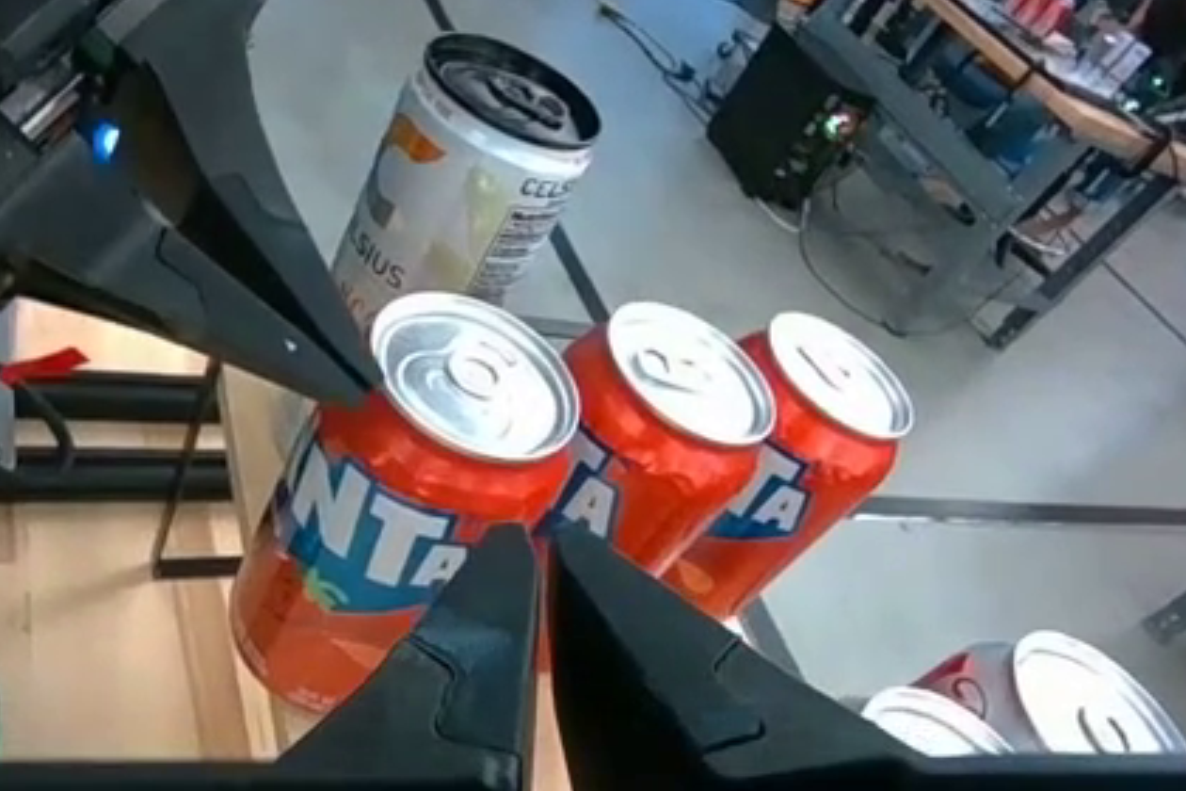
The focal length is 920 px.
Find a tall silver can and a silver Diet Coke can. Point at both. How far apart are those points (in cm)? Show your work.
Tall silver can: pixel (481, 165), depth ≈ 24.0 cm
Silver Diet Coke can: pixel (1046, 687), depth ≈ 22.3 cm
Gap in the image plane ≈ 19.1 cm
Depth gap = 24.0 - 22.3 = 1.7 cm
Distance = sqrt(gap in the image plane^2 + depth gap^2) = sqrt(19.1^2 + 1.7^2) = 19.2 cm
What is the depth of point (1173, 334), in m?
3.950
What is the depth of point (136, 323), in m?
0.180
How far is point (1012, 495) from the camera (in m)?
2.499
